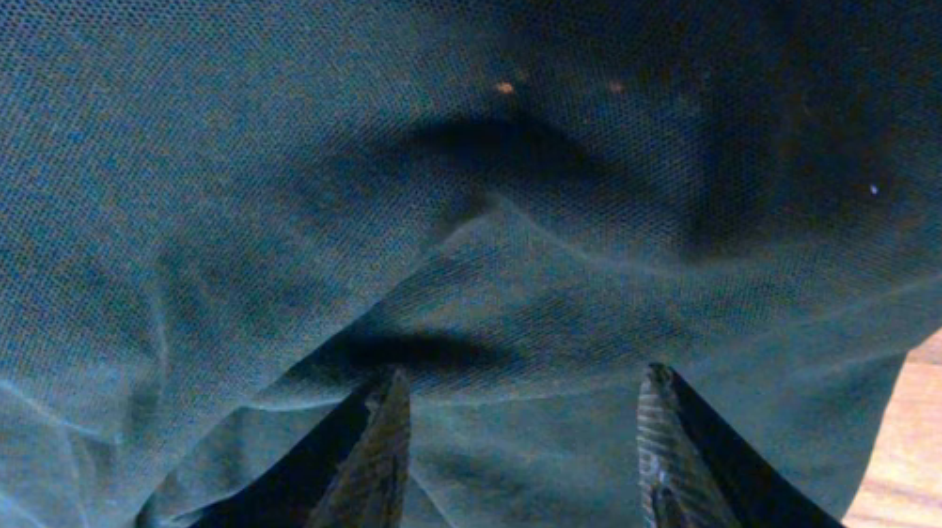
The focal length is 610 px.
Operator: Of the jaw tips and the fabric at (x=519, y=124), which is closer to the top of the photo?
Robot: the fabric at (x=519, y=124)
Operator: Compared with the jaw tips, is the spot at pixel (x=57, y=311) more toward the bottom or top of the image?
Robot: top
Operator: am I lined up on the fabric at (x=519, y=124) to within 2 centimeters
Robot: no
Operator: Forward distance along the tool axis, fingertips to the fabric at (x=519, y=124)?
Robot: 0.040 meters
